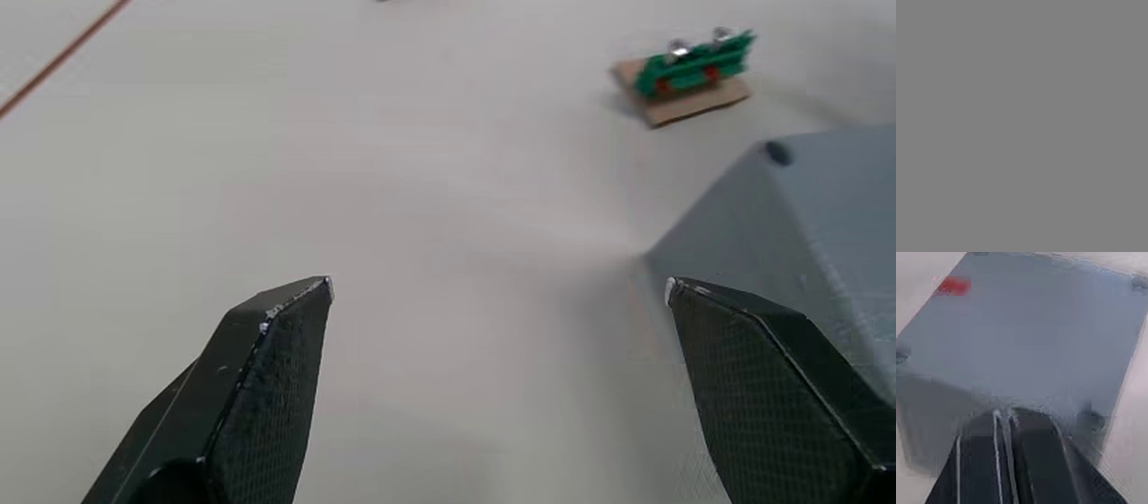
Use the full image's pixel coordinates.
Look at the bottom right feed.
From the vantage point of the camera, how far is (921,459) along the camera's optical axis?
0.482 ft

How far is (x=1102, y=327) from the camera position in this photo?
0.466ft

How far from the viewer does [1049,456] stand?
7.6 cm

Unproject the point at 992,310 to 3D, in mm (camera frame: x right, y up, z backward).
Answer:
(-9, 20, -150)

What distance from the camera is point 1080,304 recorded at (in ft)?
0.49

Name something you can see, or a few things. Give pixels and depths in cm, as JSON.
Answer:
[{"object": "box", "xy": [1020, 346], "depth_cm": 13.7}]

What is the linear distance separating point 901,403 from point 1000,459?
0.216 feet

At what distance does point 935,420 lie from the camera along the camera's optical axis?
13.4cm

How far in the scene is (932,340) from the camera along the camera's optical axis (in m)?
0.14

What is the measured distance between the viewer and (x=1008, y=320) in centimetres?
14.6

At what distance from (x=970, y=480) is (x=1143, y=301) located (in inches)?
3.96

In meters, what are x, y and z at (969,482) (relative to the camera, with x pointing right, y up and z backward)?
(-0.008, -0.016, -0.072)

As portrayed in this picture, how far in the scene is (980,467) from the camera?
7.5cm
